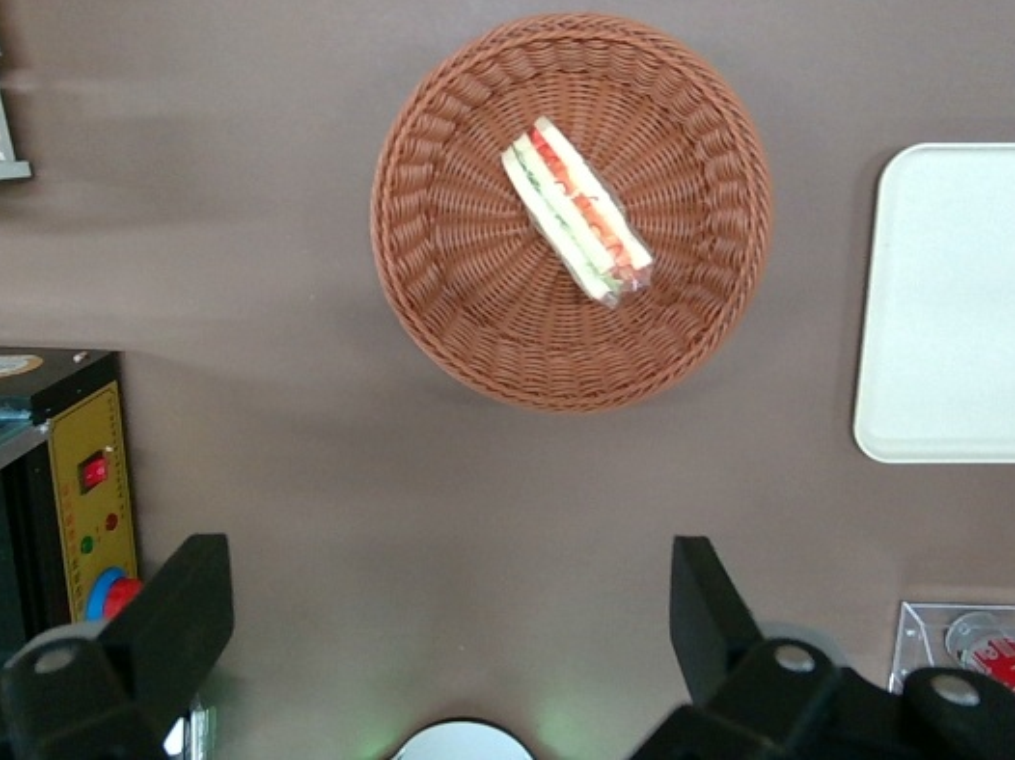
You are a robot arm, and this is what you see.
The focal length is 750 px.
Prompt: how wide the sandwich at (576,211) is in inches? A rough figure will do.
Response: I'd estimate 2 in.

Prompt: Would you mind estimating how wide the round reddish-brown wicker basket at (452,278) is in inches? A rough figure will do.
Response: roughly 11 in

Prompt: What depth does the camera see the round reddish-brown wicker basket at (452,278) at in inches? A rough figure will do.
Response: Roughly 24 in from the viewpoint.

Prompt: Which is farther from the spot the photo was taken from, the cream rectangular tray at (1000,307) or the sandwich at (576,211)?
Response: The more distant is the cream rectangular tray.

